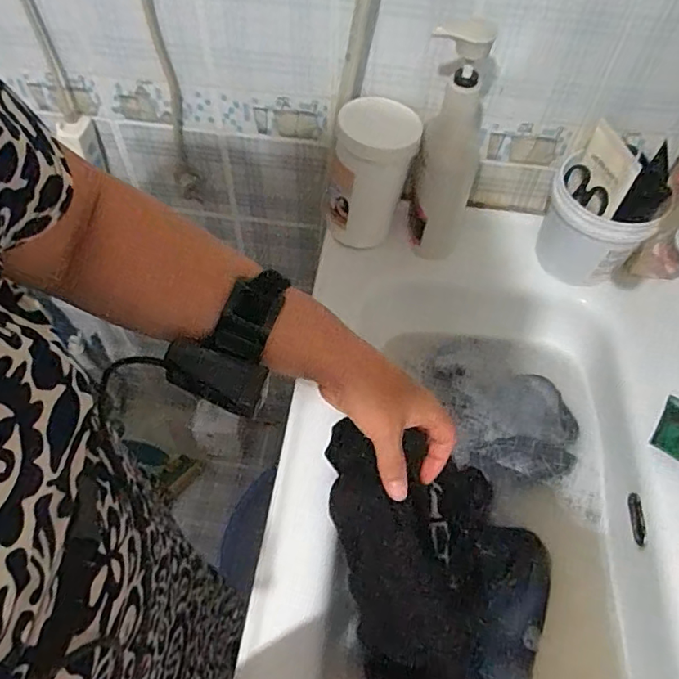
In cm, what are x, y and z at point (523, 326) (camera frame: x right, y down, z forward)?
(24.3, -1.7, 70.5)

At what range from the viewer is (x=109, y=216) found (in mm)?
357

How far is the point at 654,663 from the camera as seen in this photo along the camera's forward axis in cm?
49.2

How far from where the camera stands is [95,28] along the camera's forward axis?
63.0 centimetres

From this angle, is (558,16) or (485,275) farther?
(485,275)

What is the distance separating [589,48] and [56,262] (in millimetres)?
546

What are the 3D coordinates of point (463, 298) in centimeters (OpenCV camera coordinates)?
(16.5, -5.5, 70.9)

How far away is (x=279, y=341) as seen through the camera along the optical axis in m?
0.369

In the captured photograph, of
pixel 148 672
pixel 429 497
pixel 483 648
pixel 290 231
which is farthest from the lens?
pixel 290 231

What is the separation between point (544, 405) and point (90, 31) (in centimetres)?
71.0

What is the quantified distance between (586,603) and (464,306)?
36.7cm

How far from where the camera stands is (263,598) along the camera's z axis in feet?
1.487

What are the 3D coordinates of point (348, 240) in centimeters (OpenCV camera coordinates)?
(1.2, -12.9, 70.1)

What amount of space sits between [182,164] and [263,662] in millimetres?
642

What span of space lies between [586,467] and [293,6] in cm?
61.0

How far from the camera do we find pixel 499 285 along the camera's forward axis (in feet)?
2.271

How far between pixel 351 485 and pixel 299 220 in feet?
1.421

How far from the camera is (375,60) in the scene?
0.621 metres

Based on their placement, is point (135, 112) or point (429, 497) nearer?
point (429, 497)

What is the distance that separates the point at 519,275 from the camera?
69.4 cm

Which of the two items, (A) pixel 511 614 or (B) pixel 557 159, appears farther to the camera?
(B) pixel 557 159

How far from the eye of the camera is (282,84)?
657 mm

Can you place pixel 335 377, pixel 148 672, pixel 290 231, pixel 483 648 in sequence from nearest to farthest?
pixel 335 377 → pixel 148 672 → pixel 483 648 → pixel 290 231
